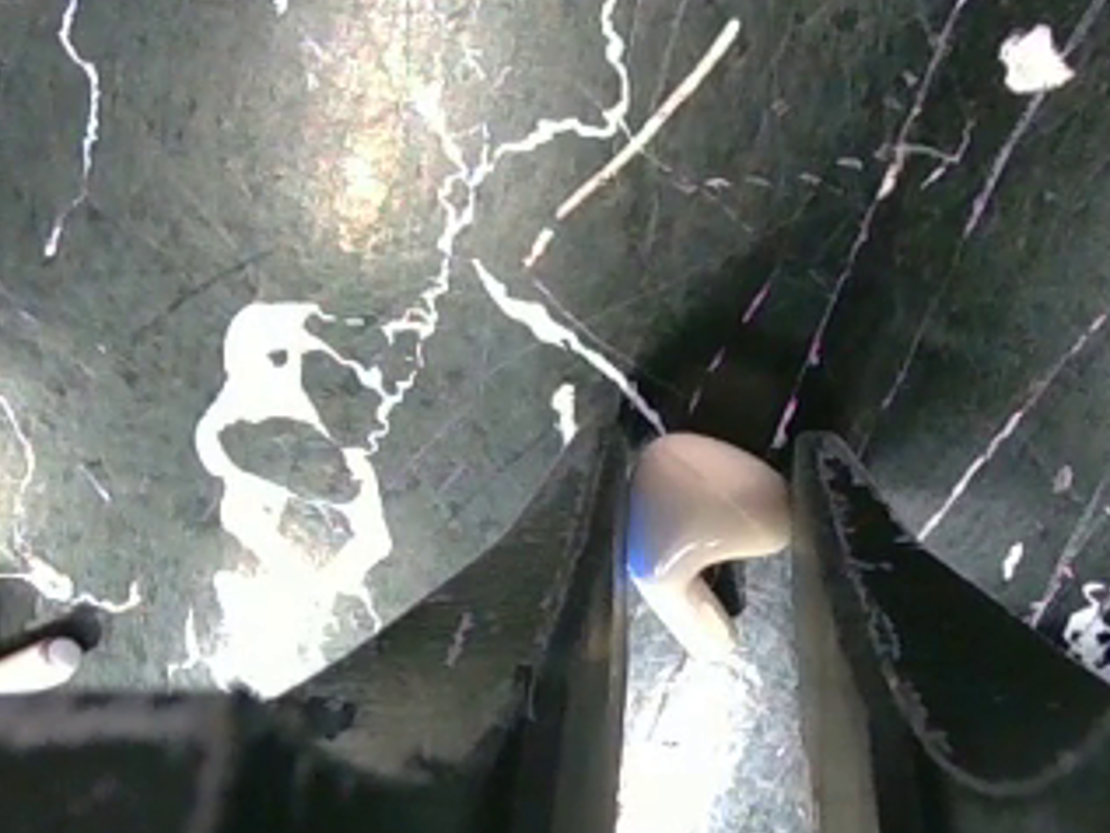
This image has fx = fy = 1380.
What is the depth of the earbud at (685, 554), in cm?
15.9
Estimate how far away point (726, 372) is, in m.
0.149
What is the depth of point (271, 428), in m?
0.162
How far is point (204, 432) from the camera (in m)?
0.164
